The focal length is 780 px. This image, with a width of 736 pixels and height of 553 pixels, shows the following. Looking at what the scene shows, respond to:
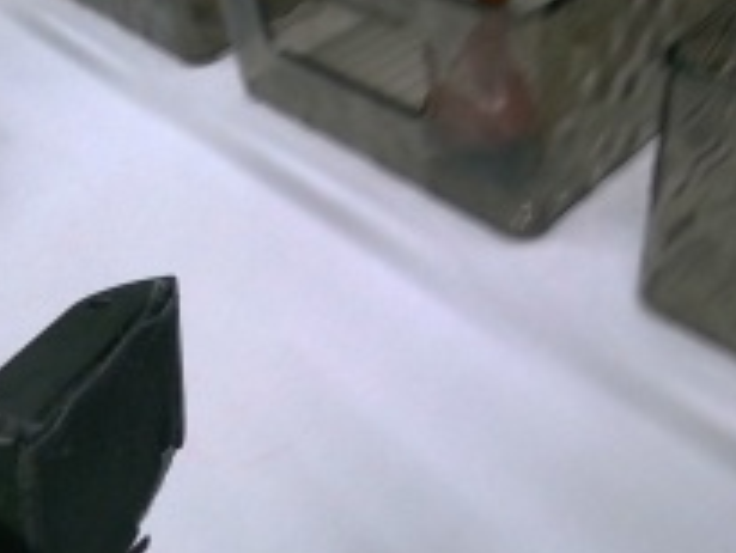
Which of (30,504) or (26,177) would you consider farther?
(26,177)

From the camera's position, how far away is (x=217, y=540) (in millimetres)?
183

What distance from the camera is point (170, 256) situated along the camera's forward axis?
0.840 ft

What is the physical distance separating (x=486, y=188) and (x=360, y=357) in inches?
2.51

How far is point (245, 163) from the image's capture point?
0.939ft

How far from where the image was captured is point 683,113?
0.556 feet

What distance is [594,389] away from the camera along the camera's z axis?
19.7 centimetres

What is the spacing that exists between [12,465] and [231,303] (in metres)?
0.18

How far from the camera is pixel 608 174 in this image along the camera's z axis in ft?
0.82

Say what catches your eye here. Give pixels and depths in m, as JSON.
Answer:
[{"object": "sheet", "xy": [393, 443], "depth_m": 0.195}, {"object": "spoon", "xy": [486, 59], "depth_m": 0.202}]

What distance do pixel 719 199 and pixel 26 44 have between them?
33.2 cm

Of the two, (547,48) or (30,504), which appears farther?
(547,48)

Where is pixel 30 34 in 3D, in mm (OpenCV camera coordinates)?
(-165, -119, 387)

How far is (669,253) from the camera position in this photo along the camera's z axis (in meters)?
0.20

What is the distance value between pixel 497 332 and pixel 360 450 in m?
0.05

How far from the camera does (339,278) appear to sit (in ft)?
0.78

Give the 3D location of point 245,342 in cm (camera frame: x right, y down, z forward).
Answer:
(-3.5, 1.9, 22.6)

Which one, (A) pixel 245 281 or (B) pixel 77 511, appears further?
(A) pixel 245 281
